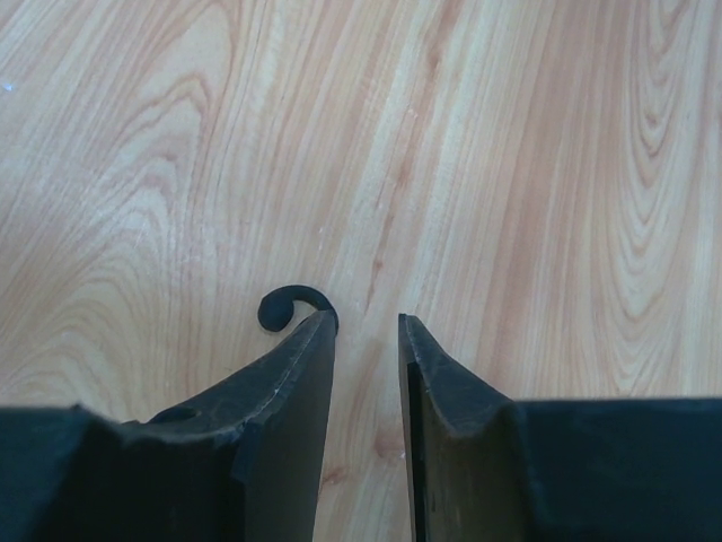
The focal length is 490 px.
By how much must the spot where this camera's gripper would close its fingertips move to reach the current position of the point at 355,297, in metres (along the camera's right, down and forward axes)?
(-0.003, -0.007, 0.030)

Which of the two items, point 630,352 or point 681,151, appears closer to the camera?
point 630,352

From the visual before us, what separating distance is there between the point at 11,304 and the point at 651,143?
0.28m

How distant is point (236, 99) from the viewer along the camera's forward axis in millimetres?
176

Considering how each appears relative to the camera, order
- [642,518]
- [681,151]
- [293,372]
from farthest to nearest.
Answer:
[681,151] → [293,372] → [642,518]

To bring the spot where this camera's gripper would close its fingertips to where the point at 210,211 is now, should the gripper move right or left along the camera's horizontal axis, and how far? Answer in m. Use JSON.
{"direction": "left", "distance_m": 0.053}

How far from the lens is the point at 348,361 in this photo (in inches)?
6.91

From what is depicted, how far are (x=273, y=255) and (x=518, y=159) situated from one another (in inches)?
4.57

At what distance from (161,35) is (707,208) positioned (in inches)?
10.53

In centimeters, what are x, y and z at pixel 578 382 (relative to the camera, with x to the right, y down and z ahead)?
(9.4, 4.8, 20.5)

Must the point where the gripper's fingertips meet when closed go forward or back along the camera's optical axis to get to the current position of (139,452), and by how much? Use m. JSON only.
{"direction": "back", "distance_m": 0.105}

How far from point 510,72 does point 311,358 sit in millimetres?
171

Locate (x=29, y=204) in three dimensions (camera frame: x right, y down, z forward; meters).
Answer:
(-0.101, -0.020, 0.152)

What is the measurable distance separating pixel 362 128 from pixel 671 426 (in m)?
0.17

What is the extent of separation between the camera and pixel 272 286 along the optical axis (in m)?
0.17

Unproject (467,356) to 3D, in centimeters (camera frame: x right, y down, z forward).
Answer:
(4.3, 3.4, 19.1)

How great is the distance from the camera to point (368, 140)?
190 mm

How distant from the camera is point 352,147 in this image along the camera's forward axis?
0.615 ft

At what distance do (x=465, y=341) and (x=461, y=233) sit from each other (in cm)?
4.4

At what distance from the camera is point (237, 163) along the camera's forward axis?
173 mm

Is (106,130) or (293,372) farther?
(106,130)

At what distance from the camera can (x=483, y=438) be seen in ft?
0.13

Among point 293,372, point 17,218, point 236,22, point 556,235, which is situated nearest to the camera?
point 293,372

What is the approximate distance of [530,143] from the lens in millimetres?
214

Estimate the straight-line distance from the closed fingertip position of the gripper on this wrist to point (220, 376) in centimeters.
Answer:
5.3

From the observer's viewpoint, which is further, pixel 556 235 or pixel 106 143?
pixel 556 235

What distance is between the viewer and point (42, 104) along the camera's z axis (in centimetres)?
15.7
